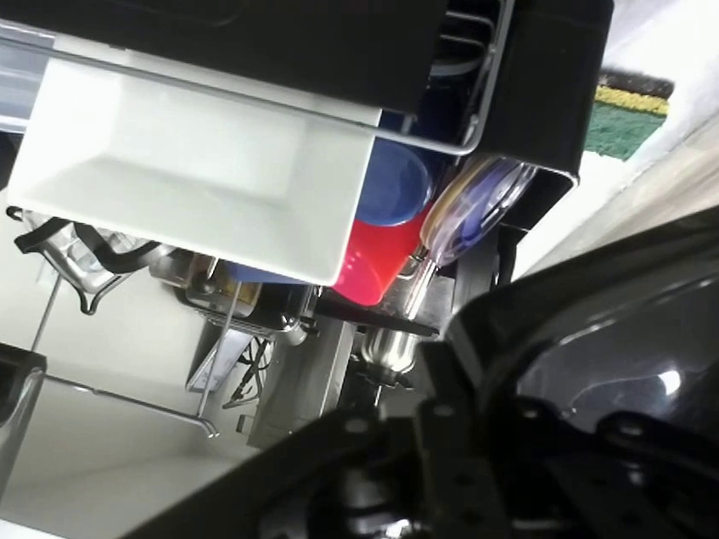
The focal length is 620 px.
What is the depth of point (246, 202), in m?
0.337
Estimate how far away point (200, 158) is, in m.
0.340
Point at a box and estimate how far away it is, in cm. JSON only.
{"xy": [697, 339], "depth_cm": 17.6}
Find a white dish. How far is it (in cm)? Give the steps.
Pixel: (196, 161)
Edge pixels: (28, 124), (356, 209)
Apparent size = sqrt((356 - 28)^2 + (209 - 124)^2) = 339 px
Actual size: about 18.1 cm
Distance = focal length * actual size / apparent size = 620 * 18.1 / 339 = 33.1 cm
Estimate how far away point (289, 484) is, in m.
0.102
